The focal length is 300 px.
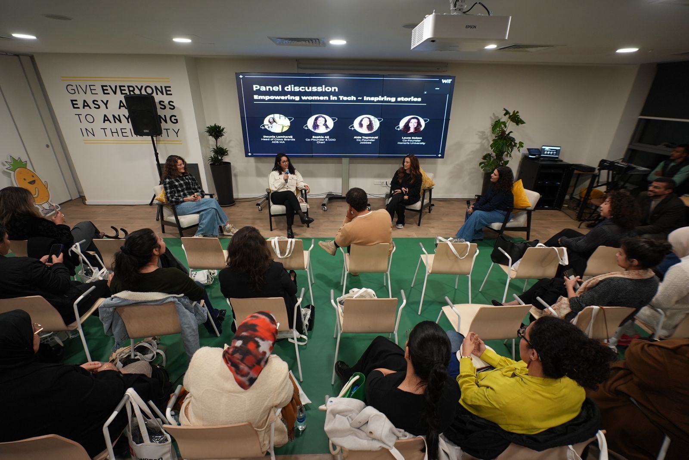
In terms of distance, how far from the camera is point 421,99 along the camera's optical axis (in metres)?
5.80

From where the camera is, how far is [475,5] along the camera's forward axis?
236cm

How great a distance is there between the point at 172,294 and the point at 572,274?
382 centimetres

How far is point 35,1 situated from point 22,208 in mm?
1717

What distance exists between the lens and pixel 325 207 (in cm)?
609

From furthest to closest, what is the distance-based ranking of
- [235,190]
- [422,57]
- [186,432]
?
[235,190], [422,57], [186,432]

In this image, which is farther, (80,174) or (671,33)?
(80,174)

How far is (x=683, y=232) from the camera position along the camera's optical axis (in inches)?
109

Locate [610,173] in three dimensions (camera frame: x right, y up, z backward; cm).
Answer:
(551, 117, -620)

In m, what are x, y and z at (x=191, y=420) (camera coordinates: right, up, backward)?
(-0.74, -0.92, -1.45)

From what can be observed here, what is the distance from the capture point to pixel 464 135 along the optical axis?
6445 mm

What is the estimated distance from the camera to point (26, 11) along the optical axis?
103 inches

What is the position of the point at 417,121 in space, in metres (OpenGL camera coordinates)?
(1.47, 2.17, -5.98)

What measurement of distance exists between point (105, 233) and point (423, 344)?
5739mm

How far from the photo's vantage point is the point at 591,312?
210 centimetres

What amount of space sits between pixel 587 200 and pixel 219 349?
7101 mm

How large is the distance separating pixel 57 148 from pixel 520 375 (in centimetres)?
857

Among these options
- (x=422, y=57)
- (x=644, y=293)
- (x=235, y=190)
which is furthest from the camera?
(x=235, y=190)

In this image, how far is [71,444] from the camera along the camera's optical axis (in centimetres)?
130

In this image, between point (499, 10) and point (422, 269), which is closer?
point (499, 10)

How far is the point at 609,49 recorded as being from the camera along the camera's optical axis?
3971 mm

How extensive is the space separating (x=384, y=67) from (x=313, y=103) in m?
1.50

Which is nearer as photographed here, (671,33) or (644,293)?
(644,293)
